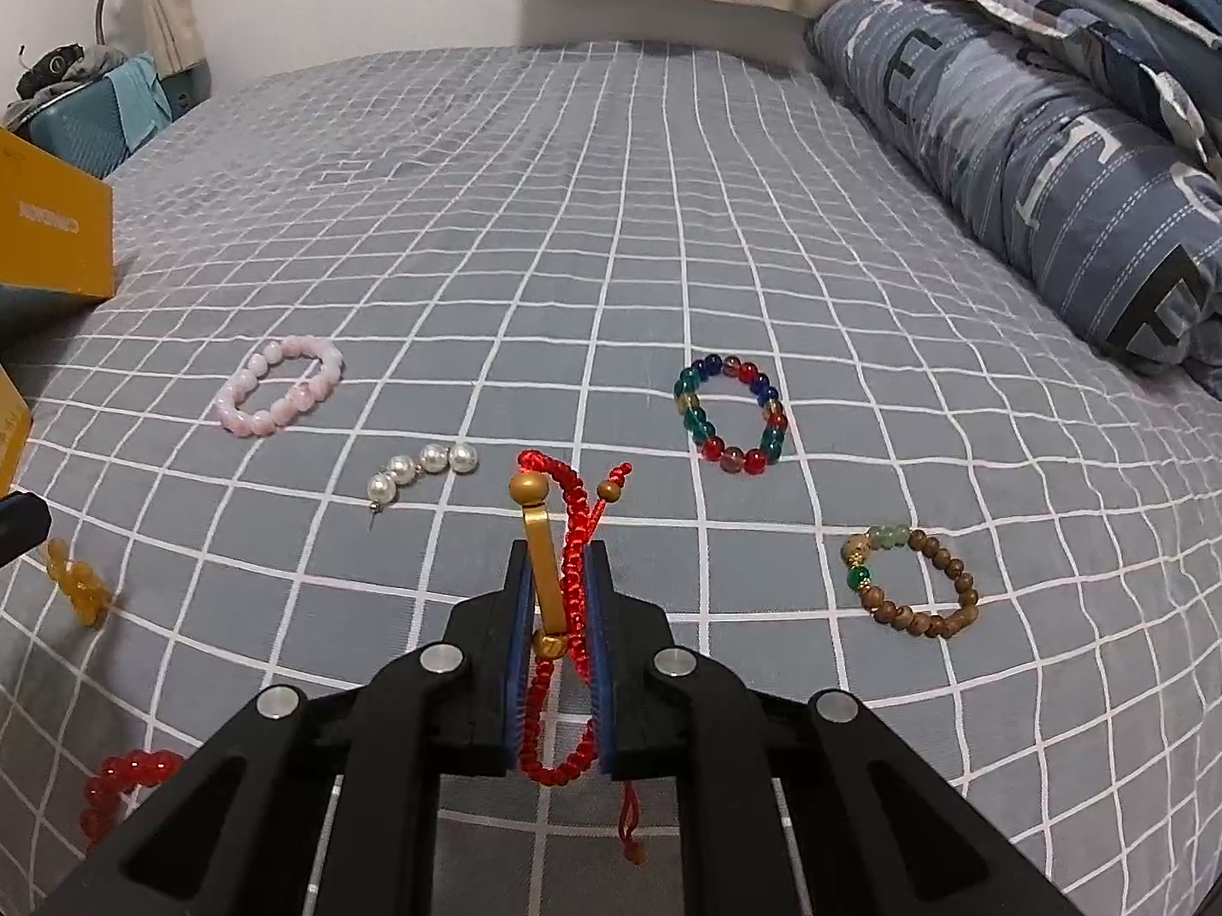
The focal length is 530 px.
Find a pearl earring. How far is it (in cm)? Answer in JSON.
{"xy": [461, 456], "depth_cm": 21.0}
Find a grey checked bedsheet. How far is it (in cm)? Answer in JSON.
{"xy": [514, 237], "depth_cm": 37.6}
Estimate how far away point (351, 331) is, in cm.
28.7
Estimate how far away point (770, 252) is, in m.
0.37
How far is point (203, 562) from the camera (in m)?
0.18
